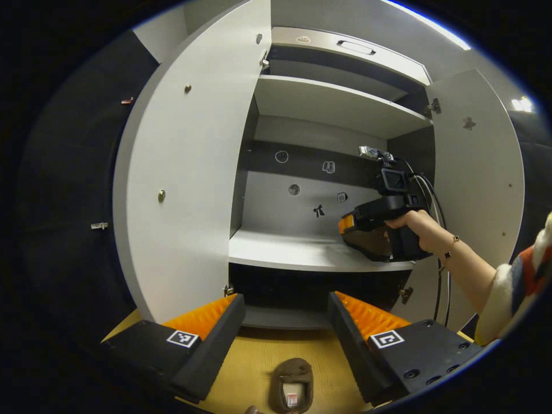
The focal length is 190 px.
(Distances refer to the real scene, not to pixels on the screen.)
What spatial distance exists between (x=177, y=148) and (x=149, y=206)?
0.195 ft

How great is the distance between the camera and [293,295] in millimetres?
498

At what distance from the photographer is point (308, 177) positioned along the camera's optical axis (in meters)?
0.604

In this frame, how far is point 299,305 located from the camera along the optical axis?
1.473 ft

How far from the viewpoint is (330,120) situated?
0.538m

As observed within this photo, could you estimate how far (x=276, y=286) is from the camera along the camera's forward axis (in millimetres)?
540

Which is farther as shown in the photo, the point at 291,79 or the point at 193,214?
the point at 291,79

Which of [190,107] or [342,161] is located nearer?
[190,107]

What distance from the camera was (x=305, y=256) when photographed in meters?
0.395

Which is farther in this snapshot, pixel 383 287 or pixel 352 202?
pixel 352 202

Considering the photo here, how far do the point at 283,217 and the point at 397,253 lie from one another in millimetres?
409

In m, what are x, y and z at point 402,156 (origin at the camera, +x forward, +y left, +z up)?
(0.491, -0.421, 0.196)

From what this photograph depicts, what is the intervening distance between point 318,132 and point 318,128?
0.018 metres

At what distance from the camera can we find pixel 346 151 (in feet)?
1.931

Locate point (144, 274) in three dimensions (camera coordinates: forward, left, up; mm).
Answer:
(101, 99, -55)

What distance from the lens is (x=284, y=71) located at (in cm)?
47.5

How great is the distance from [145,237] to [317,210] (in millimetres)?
561
